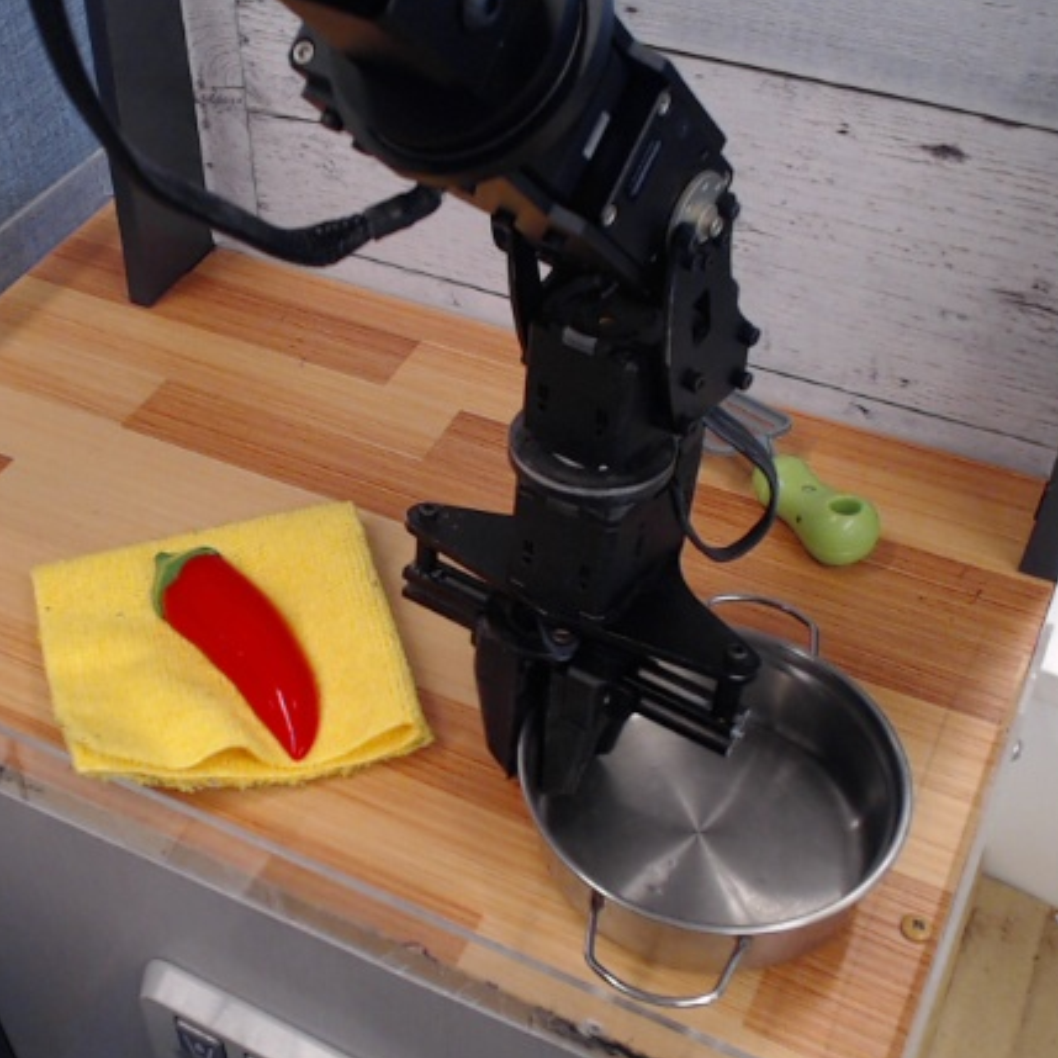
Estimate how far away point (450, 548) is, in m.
0.396
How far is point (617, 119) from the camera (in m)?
0.279
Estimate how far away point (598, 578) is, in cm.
36.4
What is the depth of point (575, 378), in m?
0.335
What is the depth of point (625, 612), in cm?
37.7
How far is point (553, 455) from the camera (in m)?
0.351
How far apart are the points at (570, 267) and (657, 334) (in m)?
0.035
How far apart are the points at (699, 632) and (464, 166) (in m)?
0.165
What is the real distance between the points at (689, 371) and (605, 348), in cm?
1.9
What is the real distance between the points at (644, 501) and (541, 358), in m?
0.047
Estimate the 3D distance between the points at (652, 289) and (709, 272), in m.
0.017
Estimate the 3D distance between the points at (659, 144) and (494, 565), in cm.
13.8
